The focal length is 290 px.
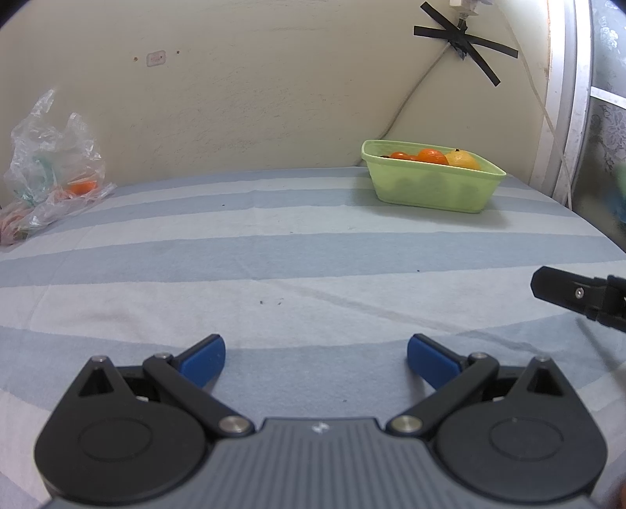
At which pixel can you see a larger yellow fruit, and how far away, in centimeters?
[463,159], 28.9 centimeters

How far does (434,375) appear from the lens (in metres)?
0.116

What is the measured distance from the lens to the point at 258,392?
0.425ft

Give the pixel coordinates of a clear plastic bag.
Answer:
(51, 156)

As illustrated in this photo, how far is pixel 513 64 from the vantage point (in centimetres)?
35.6

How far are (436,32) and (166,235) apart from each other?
494 millimetres

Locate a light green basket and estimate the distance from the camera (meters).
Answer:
[434, 191], 0.286 meters

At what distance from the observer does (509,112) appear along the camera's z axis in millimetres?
419

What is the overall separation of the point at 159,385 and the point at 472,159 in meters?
0.355

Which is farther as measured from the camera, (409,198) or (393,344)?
(409,198)

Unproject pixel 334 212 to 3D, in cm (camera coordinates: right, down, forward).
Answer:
(1.5, -5.8, 28.8)

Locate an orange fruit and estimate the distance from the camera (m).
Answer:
(83,188), 0.340 m

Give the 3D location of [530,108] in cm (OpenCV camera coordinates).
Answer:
(43.1, -33.2, 41.1)

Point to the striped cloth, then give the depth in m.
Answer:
[274, 250], 0.228 m

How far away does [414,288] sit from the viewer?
7.55 inches

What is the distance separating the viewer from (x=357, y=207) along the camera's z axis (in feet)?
0.979

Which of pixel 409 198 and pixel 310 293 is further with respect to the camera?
pixel 409 198

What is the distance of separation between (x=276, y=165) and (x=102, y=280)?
332mm

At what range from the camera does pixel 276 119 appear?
406 mm

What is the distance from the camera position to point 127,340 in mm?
149

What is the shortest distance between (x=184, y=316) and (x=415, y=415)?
0.153 metres

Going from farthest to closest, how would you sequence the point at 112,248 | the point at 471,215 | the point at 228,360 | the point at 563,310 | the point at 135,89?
the point at 135,89 → the point at 471,215 → the point at 112,248 → the point at 563,310 → the point at 228,360
